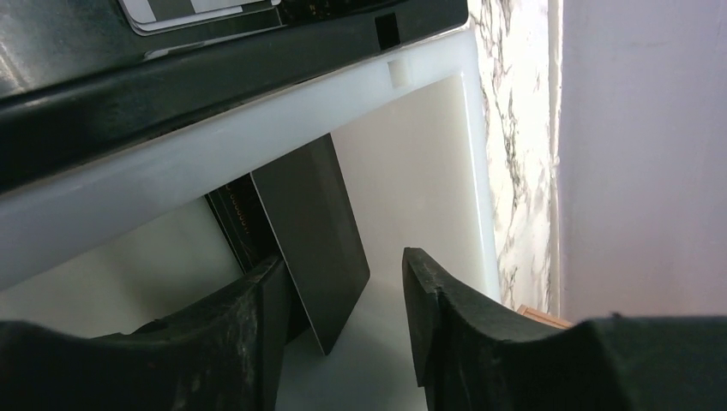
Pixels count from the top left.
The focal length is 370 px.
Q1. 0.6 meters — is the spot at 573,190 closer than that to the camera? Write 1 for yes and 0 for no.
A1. 1

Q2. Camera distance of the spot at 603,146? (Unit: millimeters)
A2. roughly 360 millimeters

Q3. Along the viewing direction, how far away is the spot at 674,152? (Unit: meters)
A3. roughly 0.322 meters

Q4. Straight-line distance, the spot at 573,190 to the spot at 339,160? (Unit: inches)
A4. roughly 13.2 inches

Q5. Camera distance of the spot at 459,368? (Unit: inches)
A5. roughly 2.6 inches

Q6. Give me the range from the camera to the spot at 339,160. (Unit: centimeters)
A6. roughly 16.2 centimeters

